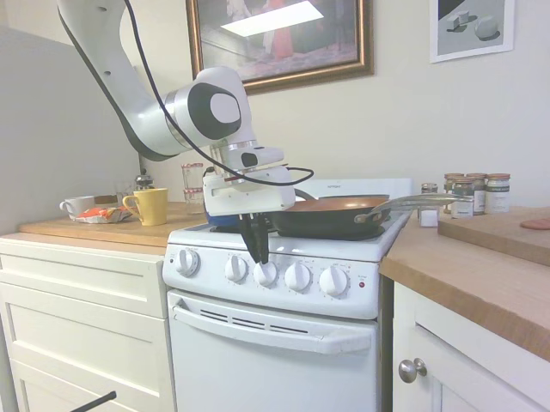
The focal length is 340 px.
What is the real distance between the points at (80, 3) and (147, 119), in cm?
16.1
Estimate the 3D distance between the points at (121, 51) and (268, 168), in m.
0.278
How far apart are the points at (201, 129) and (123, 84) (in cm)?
14.2
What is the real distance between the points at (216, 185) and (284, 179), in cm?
15.1
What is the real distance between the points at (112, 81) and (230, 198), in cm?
26.4
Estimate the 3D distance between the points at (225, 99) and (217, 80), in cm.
5.1
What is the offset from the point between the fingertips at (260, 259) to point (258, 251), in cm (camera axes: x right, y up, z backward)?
-0.4, 1.9, 1.7
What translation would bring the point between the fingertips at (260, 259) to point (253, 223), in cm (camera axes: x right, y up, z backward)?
-1.3, 7.0, 2.7
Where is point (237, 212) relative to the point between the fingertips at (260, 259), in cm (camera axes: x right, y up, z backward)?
-4.2, 9.0, 1.8
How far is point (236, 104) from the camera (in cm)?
54.0
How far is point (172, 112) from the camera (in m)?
0.490
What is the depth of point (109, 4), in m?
0.415
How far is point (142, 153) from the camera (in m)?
0.550
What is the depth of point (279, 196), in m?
0.554
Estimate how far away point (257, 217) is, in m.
0.610
